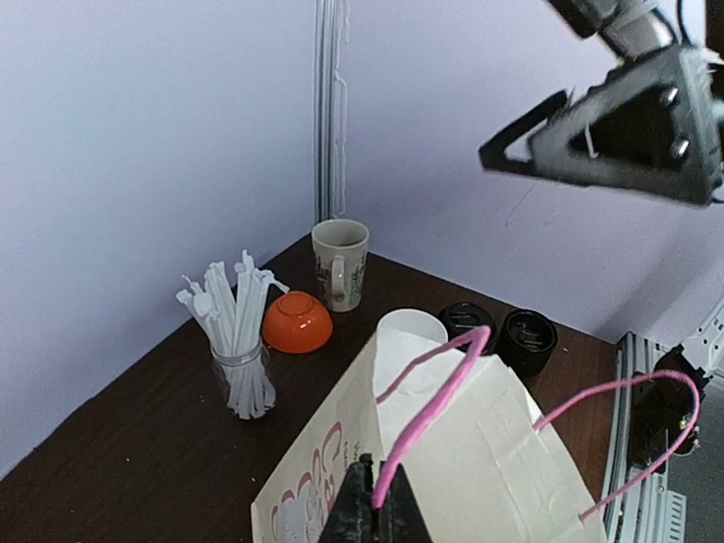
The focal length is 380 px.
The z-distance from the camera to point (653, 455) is 16.7 inches.
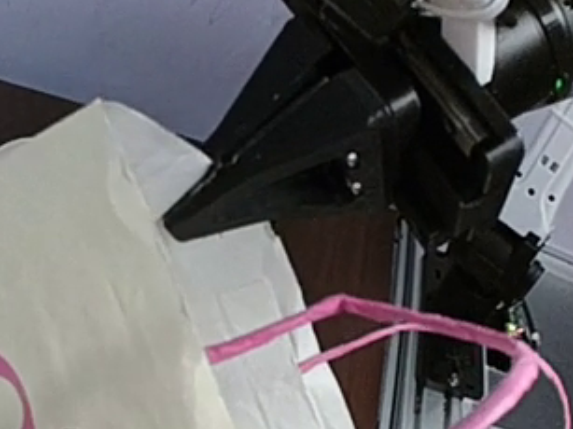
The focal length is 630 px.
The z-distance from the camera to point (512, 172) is 6.9 inches.
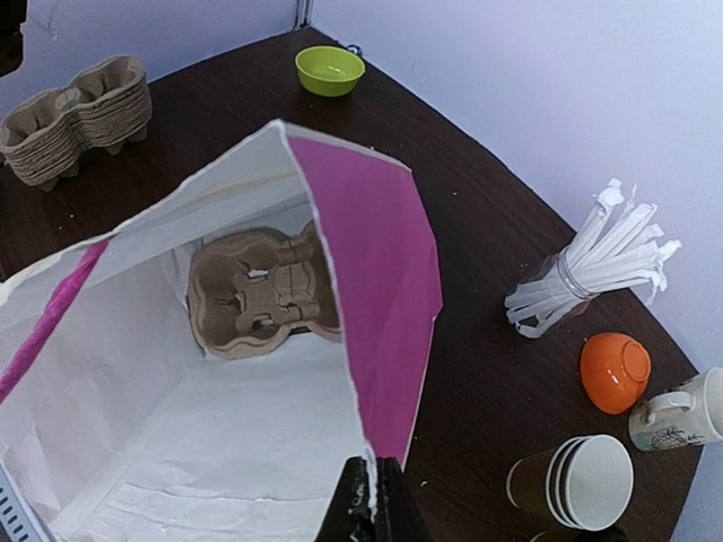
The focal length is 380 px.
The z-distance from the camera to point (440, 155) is 22.6 inches.
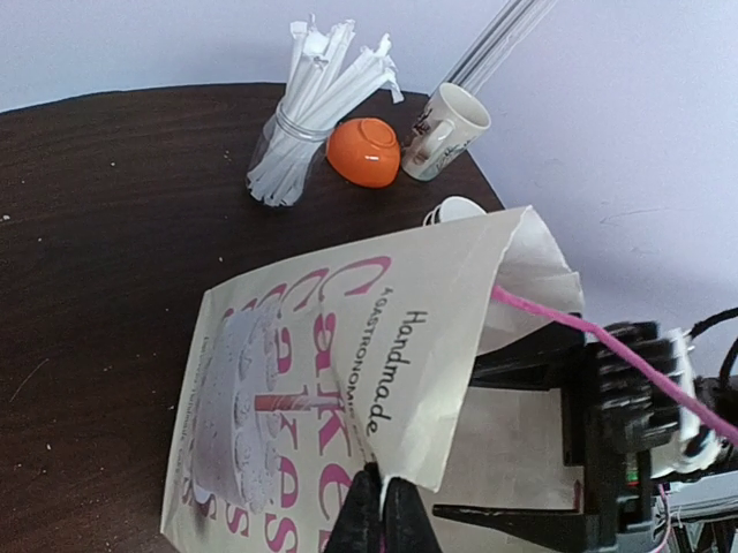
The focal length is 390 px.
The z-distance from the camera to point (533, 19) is 22.5 inches.
